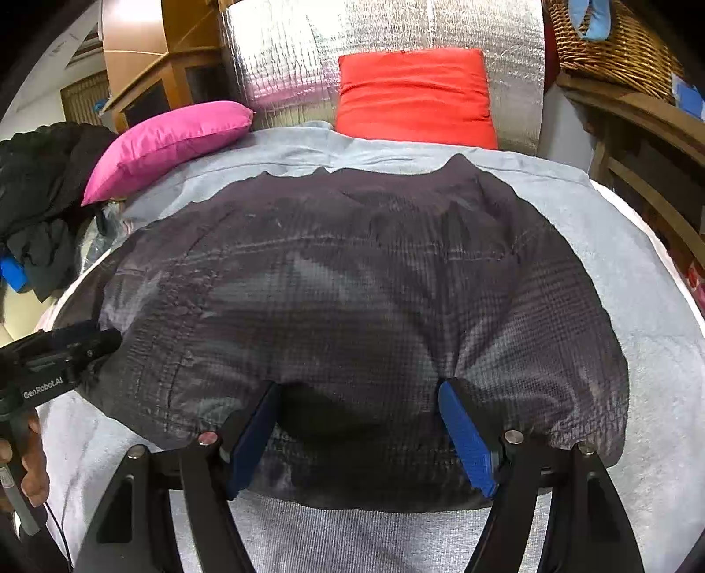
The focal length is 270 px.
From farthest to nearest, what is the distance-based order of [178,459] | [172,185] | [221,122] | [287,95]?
[287,95] > [172,185] > [221,122] > [178,459]

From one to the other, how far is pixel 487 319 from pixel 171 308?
0.607 ft

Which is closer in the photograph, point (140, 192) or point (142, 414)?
point (142, 414)

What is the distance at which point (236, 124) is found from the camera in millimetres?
352

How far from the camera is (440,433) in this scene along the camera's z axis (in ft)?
0.324

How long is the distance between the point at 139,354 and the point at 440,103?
70.1 centimetres

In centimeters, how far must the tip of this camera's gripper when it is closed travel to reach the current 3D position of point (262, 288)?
7.3

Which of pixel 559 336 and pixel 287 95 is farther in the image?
pixel 287 95

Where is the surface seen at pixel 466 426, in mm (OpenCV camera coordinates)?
(37, 40, 80)

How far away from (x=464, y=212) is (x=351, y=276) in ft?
0.337

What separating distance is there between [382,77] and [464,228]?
25.27 inches

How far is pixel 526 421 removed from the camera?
0.091 m

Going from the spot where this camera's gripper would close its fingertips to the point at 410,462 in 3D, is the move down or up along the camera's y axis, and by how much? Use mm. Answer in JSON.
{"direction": "down", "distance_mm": 25}

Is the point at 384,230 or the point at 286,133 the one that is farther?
the point at 286,133

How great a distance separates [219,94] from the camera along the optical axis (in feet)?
2.061

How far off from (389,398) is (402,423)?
0.012 m

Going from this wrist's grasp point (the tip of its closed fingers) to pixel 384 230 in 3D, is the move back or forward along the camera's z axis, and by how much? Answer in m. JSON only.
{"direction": "forward", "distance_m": 0.034}

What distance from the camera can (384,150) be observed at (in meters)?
0.430

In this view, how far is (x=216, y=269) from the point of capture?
0.525 feet

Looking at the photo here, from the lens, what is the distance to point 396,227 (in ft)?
0.541

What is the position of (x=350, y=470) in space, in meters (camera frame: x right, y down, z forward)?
(-0.003, 0.066, 0.096)

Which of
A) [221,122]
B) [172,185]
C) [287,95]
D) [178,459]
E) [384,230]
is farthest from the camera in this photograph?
[287,95]

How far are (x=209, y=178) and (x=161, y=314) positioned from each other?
0.386 m

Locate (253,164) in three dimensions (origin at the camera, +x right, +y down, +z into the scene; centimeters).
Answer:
(-18.3, -25.2, 40.0)

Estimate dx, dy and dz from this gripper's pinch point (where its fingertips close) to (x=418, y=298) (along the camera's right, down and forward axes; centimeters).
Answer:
(2.9, -4.1, 0.4)

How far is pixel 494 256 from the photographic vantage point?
0.145m

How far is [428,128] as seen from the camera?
0.494 m
